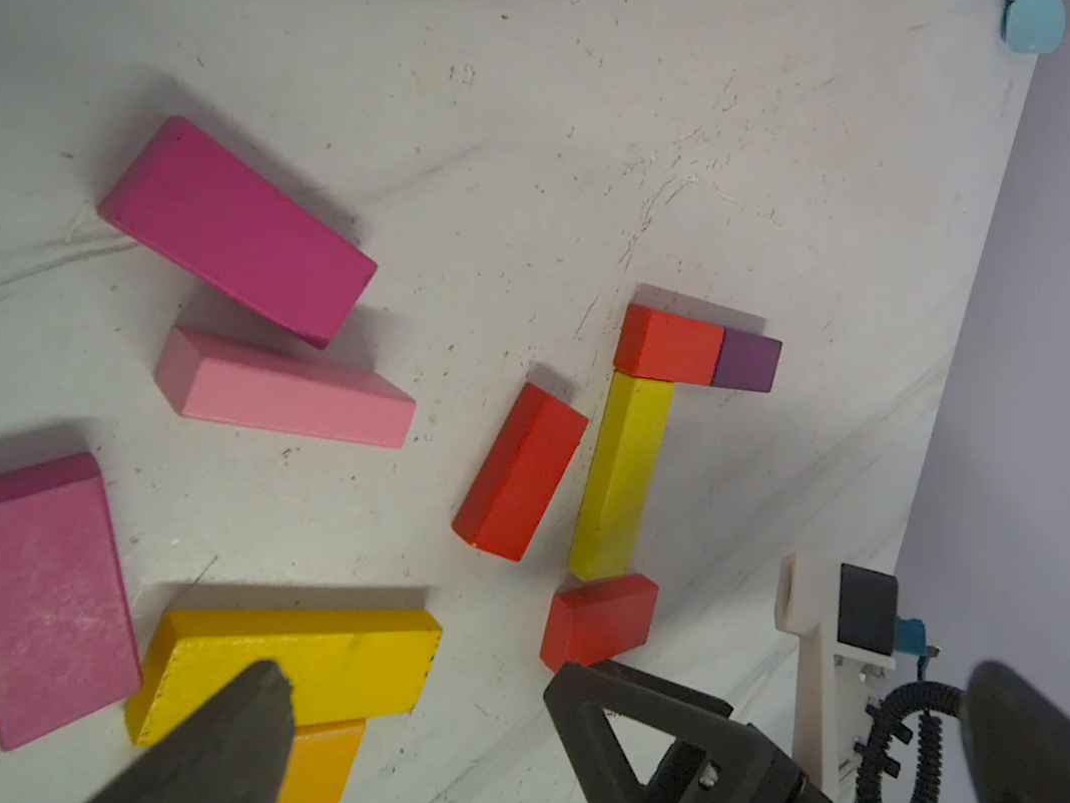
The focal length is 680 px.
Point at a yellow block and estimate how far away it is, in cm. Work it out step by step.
Position in the image: (640, 398)
Opposite edges: (594, 579), (645, 379)
Apparent size = √((645 − 594)² + (579 − 379)²) = 206 px
True size ≈ 8.9 cm
Distance from the camera = focal length × true size ÷ apparent size = 680 × 8.9 ÷ 206 = 29.4 cm
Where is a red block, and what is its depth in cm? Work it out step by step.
Position in the image: (540, 436)
Opposite edges: (488, 457), (554, 492)
Apparent size = √((554 − 488)² + (492 − 457)²) = 75 px
True size ≈ 3.0 cm
Distance from the camera = focal length × true size ÷ apparent size = 680 × 3.0 ÷ 75 = 27.2 cm
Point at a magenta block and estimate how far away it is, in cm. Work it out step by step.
Position in the image: (25, 523)
Opposite edges: (12, 472), (77, 718)
Apparent size = √((77 − 12)² + (718 − 472)²) = 254 px
True size ≈ 6.2 cm
Distance from the camera = focal length × true size ÷ apparent size = 680 × 6.2 ÷ 254 = 16.6 cm
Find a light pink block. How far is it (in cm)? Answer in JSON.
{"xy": [225, 382], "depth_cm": 16.5}
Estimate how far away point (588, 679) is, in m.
0.254
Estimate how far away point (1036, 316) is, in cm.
65.4
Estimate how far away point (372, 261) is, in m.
0.214
